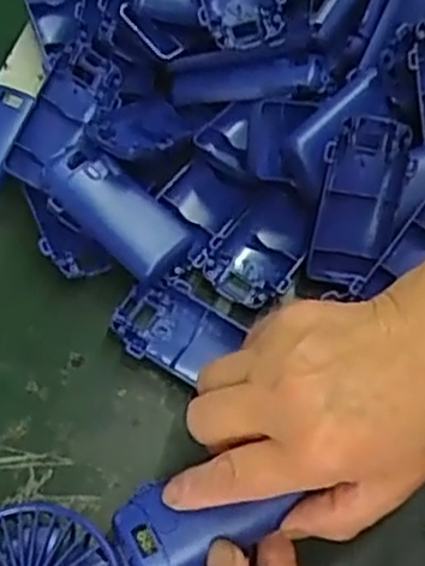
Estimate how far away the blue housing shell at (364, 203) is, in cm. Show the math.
Opposite edges: (377, 116), (341, 291)
Physical size ≈ 10.2 cm
Size in pixels = √((377 - 341)² + (291 - 116)²) = 179 px
Focal length ≈ 800 px
Distance = focal length × physical size / size in pixels = 800 × 10.2 / 179 = 45.6 cm
